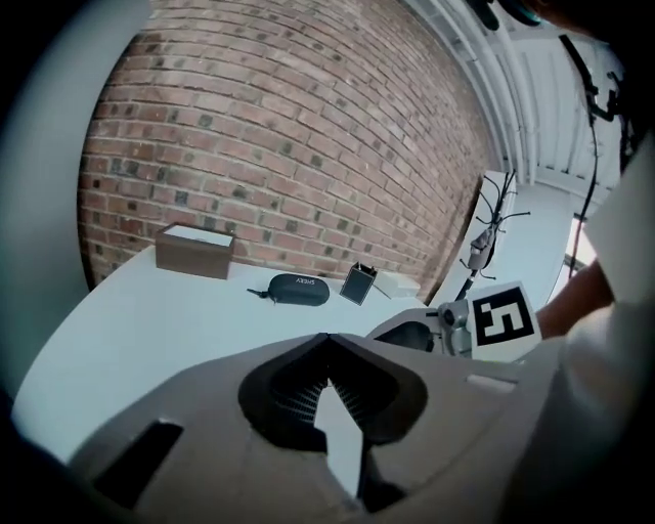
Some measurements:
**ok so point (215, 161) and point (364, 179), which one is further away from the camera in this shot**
point (364, 179)

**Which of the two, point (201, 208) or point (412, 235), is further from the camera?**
point (412, 235)

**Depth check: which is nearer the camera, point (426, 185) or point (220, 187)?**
point (220, 187)

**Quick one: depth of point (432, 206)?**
788 millimetres

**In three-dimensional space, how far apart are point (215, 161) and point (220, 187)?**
79 millimetres

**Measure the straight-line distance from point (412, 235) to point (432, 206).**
226 millimetres

